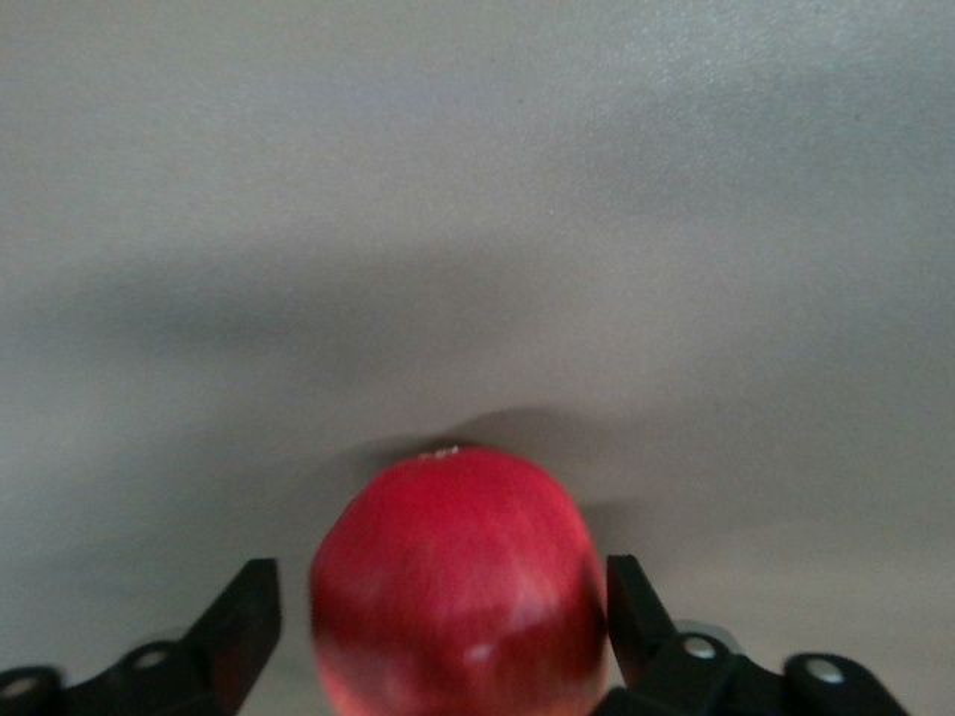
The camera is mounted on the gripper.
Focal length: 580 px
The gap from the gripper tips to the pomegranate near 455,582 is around 0.04 m.
